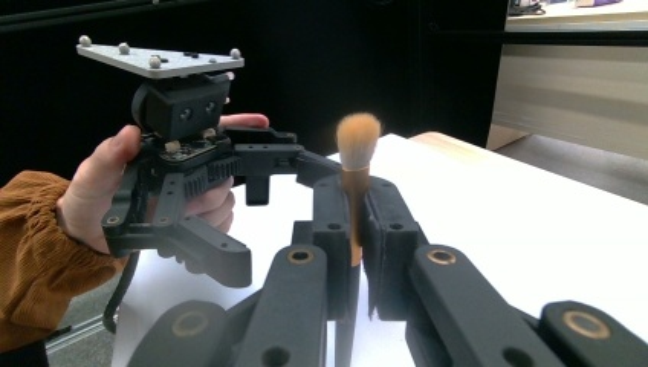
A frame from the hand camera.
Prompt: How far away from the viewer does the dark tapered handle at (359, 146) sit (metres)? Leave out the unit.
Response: 0.09

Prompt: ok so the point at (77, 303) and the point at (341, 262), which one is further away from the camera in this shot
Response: point at (77, 303)

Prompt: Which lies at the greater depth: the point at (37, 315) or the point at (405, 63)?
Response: point at (405, 63)

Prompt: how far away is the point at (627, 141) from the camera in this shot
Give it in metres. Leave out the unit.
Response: 1.23

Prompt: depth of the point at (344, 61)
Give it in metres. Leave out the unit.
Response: 1.32

